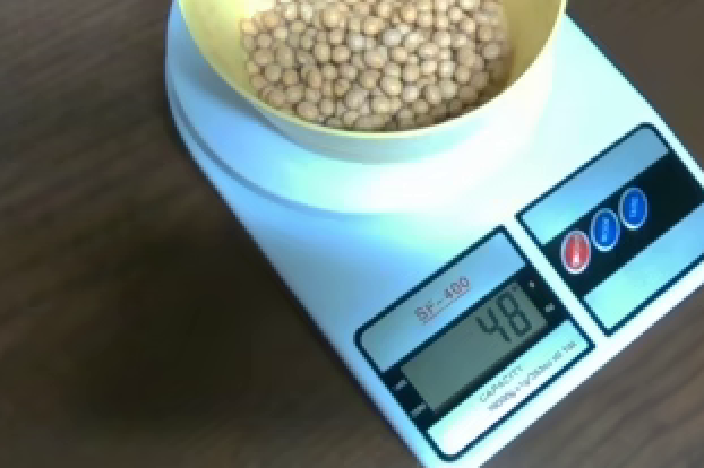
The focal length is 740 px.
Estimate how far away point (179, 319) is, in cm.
27.0
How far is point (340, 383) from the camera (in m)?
0.27
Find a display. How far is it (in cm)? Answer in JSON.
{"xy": [501, 326], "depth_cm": 26.0}
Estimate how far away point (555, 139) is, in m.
0.28
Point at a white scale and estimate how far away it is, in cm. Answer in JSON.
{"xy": [485, 261], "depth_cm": 26.3}
